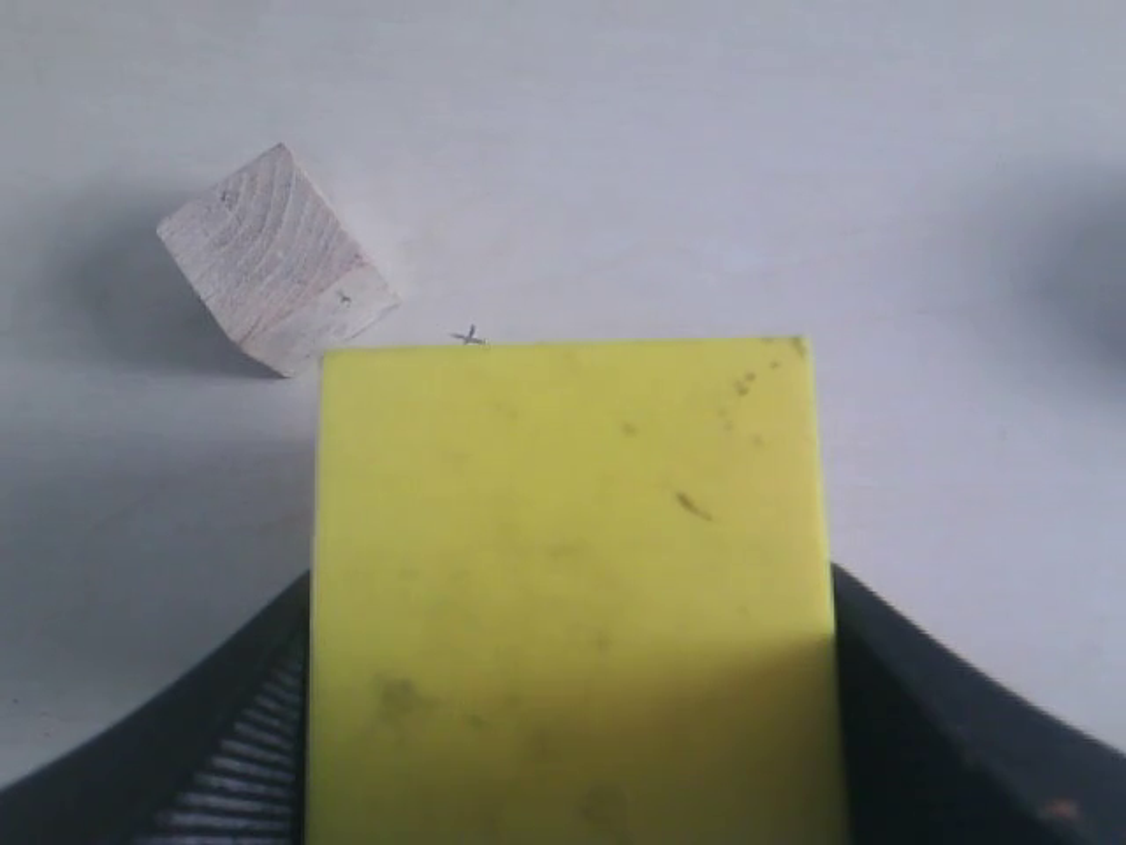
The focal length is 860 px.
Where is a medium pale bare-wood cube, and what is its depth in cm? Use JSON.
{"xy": [259, 245], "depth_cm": 21.6}
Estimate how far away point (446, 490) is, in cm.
9.9
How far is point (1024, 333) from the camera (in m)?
0.248
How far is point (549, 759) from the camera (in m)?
0.073
